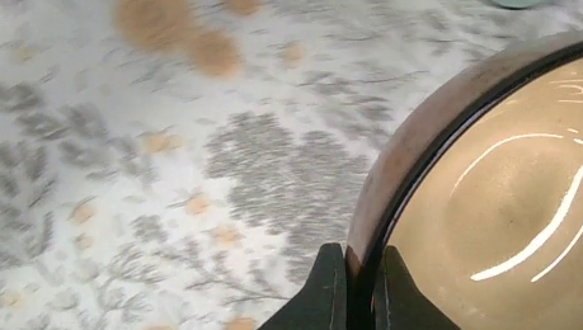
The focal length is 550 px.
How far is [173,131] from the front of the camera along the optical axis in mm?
365

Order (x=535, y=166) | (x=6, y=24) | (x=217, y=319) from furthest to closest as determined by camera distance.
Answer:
(x=217, y=319), (x=6, y=24), (x=535, y=166)

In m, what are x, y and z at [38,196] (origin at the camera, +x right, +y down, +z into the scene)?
(-0.151, 0.019, 0.358)

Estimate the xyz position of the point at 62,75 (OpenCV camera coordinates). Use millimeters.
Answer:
(-135, -53, 352)

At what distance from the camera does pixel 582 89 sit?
0.483 feet

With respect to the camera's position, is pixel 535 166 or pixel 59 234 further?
pixel 59 234

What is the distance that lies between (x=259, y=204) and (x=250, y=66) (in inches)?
3.63

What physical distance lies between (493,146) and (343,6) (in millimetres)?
232

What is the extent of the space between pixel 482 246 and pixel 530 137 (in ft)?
0.132

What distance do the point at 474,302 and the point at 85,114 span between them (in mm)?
270

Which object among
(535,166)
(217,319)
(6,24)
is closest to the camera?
(535,166)

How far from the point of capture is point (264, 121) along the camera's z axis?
373 millimetres

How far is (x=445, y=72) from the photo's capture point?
1.273 ft

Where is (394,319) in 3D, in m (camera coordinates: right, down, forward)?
(0.017, 0.026, 0.088)

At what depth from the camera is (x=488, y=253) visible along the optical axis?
0.583 feet

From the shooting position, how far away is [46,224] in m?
0.360

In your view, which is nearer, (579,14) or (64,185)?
(64,185)

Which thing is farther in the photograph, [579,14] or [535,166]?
[579,14]

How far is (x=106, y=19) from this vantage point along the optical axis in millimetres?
352

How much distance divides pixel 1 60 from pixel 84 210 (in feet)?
0.323

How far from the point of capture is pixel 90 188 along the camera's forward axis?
0.361 meters

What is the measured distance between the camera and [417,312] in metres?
0.091

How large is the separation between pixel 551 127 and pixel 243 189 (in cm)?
24.4
